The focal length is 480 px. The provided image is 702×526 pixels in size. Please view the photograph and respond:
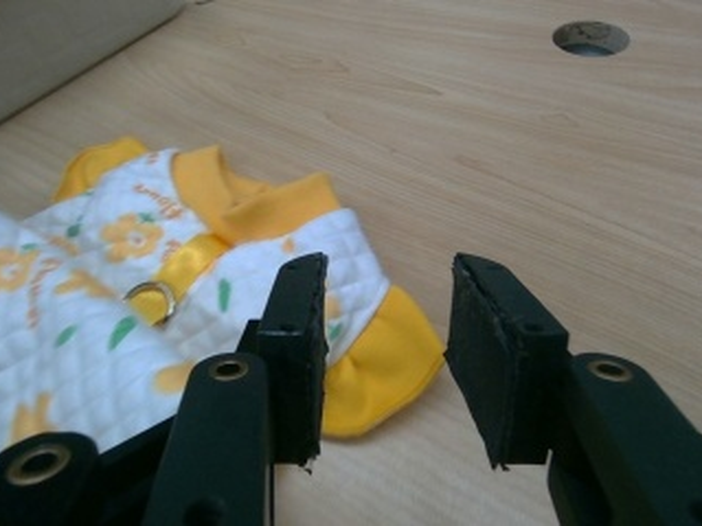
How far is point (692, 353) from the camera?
17.9 cm

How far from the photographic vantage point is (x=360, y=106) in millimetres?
301

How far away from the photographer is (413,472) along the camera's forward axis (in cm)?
16.4

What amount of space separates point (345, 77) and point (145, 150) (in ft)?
0.454

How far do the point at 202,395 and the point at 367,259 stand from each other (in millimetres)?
127

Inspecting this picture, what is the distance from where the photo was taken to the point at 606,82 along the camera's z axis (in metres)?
0.290

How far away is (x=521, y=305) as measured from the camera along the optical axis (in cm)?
8.2

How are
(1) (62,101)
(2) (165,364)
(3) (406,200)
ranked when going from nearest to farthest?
(2) (165,364) → (3) (406,200) → (1) (62,101)

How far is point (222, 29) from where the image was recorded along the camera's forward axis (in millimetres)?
389

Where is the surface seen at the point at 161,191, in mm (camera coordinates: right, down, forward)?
(-94, -35, 234)

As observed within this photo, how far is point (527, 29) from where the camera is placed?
1.112 ft

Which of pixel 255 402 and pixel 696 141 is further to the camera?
pixel 696 141

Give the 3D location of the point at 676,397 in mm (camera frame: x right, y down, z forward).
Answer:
(117, 48, 170)

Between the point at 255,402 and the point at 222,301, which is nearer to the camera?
the point at 255,402

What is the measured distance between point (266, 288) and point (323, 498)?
7.8cm

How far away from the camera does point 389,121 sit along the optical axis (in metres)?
0.288

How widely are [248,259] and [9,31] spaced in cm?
26.4
